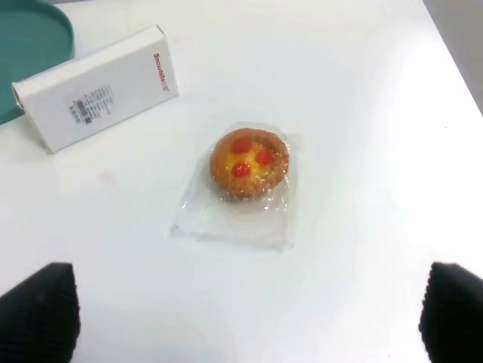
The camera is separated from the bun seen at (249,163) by 16.3 inches.
